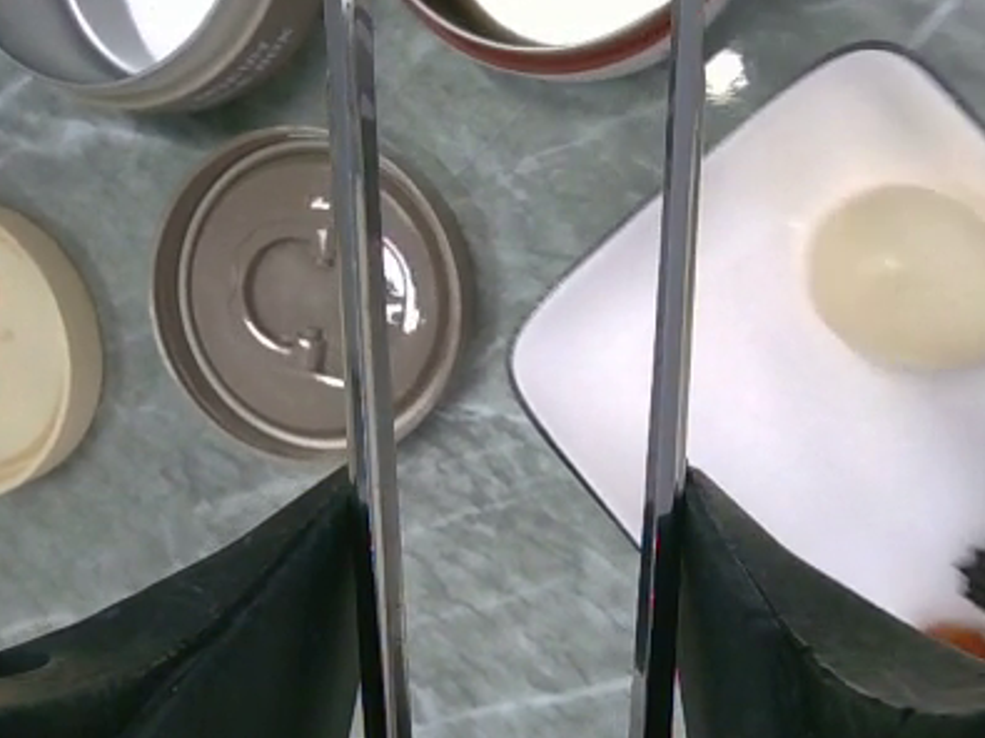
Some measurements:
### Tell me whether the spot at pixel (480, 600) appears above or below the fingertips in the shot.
below

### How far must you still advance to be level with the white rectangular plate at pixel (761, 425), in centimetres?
10.4 centimetres

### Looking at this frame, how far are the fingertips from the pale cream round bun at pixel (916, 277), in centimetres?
16.2 centimetres

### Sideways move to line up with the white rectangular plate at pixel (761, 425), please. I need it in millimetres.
70 millimetres to the right

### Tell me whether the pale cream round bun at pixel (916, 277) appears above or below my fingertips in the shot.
above

